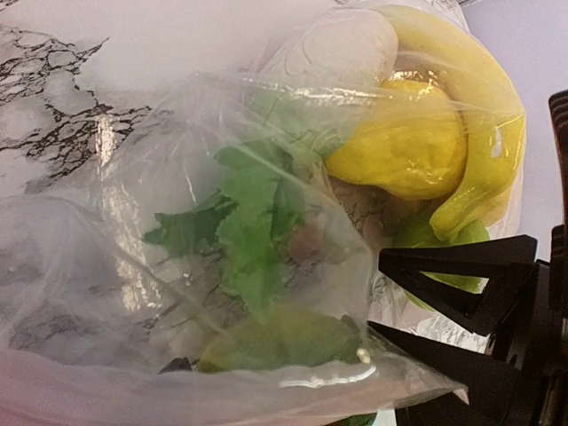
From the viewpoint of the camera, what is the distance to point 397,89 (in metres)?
0.14

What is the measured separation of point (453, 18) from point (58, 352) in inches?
24.49

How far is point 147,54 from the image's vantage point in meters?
0.11

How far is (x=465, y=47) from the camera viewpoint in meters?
0.13

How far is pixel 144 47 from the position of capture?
0.359 ft

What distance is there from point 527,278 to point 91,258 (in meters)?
0.18

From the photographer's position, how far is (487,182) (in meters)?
0.13

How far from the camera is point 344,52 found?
0.366 feet

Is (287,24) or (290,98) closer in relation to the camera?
(290,98)

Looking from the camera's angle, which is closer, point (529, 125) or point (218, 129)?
point (218, 129)

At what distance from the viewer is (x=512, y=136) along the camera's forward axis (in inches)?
4.57

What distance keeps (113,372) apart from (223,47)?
158 mm

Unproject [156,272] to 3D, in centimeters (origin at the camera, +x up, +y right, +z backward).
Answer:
(-2.1, -5.3, -11.1)

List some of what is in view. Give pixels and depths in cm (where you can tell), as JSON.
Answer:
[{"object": "banana", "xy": [493, 115], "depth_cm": 12.0}, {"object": "yellow lemon", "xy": [404, 141], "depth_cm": 13.9}, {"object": "green pear", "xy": [275, 342]}, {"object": "leafy cabbage", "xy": [253, 222]}]

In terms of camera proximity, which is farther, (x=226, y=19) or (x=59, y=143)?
(x=226, y=19)

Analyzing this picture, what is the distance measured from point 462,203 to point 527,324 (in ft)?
0.24

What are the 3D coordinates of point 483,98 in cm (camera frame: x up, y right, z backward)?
(6.1, 9.8, -12.2)

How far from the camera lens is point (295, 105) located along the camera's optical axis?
0.11 m
